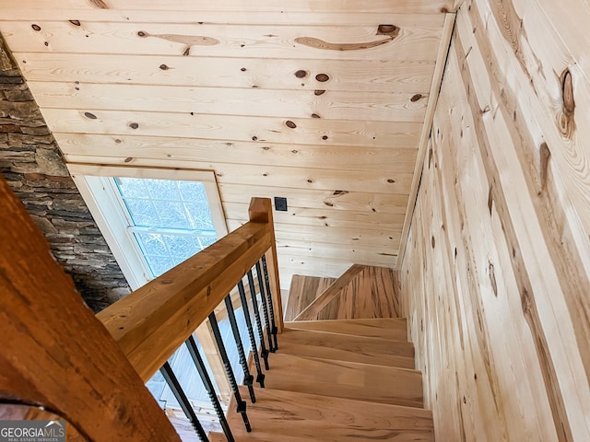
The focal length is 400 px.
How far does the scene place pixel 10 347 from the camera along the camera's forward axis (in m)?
0.36

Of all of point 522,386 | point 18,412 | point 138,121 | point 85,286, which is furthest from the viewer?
point 85,286

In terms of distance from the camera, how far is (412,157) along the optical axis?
2430 mm

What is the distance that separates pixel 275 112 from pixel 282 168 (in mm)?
436

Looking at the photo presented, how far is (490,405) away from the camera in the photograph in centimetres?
94

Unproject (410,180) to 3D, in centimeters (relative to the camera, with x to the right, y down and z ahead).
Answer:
(74, -26, 256)

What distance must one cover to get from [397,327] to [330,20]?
191 cm

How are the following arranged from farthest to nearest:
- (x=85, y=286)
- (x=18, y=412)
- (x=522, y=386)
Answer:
1. (x=85, y=286)
2. (x=522, y=386)
3. (x=18, y=412)

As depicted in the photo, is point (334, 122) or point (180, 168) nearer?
point (334, 122)

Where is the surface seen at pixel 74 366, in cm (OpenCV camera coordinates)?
(-23, 15, 43)

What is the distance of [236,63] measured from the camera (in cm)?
215

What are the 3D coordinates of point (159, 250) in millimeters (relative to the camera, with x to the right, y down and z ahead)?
(-1316, 283, 3910)

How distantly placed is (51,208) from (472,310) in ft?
11.0

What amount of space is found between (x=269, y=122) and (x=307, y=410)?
159 cm

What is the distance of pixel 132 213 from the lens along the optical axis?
3584 millimetres

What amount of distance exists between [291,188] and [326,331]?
99cm

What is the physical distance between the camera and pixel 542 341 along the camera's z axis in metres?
0.69

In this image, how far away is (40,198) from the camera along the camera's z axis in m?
3.22

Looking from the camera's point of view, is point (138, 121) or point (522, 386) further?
point (138, 121)

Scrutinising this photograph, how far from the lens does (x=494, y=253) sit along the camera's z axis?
954 mm

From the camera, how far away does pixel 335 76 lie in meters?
2.12

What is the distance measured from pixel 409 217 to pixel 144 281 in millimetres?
2642
